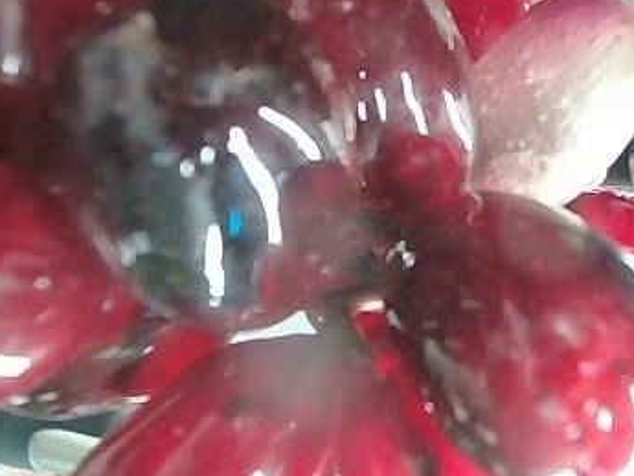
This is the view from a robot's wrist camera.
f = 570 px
What's the straight distance from the spot at column 351, row 201 over to the spot at column 35, row 107? In centimetres, please. Format: JSON
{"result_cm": 3.9}
What's the straight distance from the spot at column 164, row 67 over to the spot at column 144, row 432? In centimetres, please. Format: JSON
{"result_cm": 4.8}
What's the straight distance from the spot at column 35, row 61 over to the spot at column 92, row 271? In centimetres, please. Format: JSON
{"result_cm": 2.5}
The spot at column 287, row 412: more than 10 centimetres from the lens or not? Format: JSON
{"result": false}
How far does the camera sit from the spot at column 35, row 107? In centimetres, please. Format: JSON
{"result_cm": 7.2}
From where this photo was taken, how far away is the spot at column 351, row 201? In centimetres, please. Format: JSON
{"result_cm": 7.9}
Guess how far the spot at column 144, row 432 is from the lens. In centimetres, please. Format: JSON
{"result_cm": 8.2}
